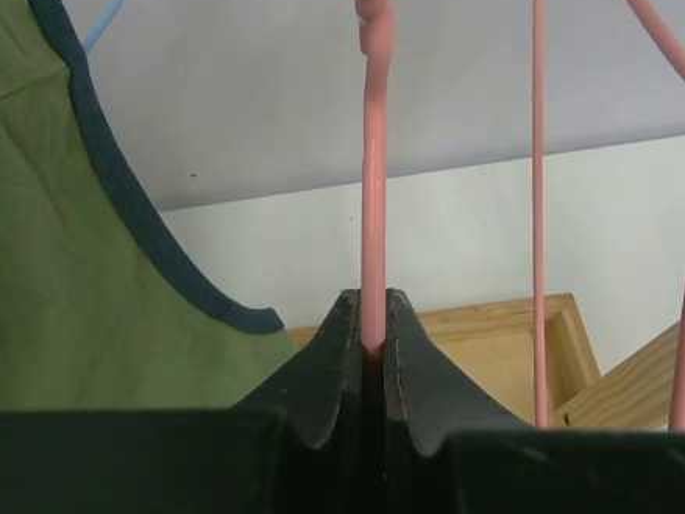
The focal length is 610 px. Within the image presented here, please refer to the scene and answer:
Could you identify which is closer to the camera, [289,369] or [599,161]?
[289,369]

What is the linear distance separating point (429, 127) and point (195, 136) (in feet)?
0.780

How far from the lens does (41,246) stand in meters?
0.240

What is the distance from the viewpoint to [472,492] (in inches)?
1.24

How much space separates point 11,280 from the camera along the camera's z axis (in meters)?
0.231

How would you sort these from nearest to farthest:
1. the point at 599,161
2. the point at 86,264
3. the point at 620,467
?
the point at 620,467
the point at 86,264
the point at 599,161

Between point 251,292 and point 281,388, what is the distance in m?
0.529

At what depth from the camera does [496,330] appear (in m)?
0.581

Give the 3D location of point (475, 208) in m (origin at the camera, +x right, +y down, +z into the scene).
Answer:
(0.146, -0.054, 0.665)

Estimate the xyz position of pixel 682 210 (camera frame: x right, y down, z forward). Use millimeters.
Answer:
(388, -53, 672)

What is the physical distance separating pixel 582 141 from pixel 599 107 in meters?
0.059

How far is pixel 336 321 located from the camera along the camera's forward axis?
121mm

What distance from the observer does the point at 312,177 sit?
668 millimetres

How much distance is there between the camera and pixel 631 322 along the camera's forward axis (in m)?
0.606

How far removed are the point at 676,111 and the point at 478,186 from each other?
0.258 metres

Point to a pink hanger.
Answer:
(372,149)

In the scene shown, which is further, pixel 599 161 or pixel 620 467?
pixel 599 161

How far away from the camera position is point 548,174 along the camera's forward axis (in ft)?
2.266
